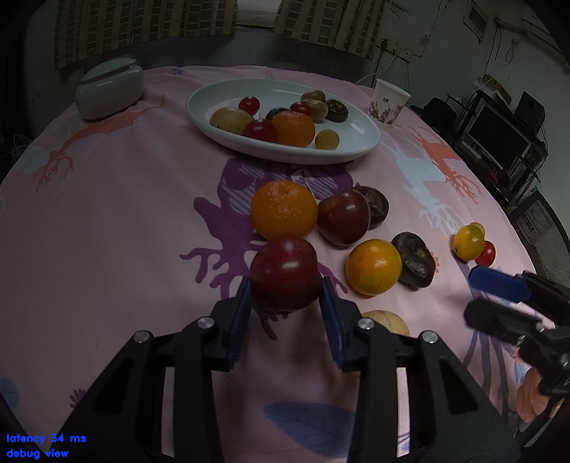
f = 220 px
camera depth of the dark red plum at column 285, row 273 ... 4 inches
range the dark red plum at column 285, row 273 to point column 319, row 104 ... 10 inches
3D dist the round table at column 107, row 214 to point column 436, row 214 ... 13 inches
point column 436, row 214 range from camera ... 9 inches
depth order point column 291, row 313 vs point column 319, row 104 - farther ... point column 319, row 104
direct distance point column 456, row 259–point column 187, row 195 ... 11 inches
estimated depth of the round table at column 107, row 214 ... 5 inches
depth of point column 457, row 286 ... 6 inches
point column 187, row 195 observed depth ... 6 inches
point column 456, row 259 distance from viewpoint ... 7 inches
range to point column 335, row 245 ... 6 inches
